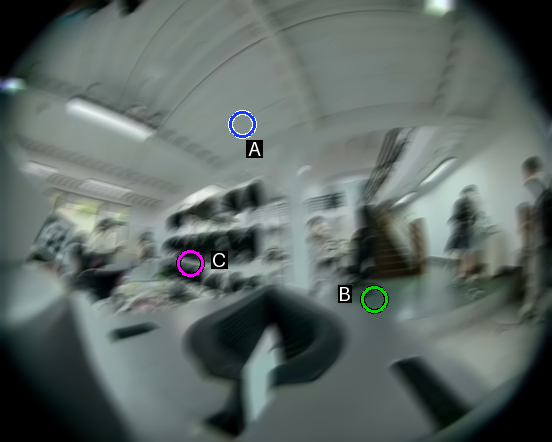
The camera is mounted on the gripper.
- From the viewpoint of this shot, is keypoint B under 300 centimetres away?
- yep
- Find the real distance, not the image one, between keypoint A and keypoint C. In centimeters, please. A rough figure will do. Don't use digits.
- two hundred two centimetres
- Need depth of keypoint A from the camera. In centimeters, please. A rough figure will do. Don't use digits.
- one hundred fifty-five centimetres
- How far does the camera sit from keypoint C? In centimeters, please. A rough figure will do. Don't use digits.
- one hundred fifty-three centimetres
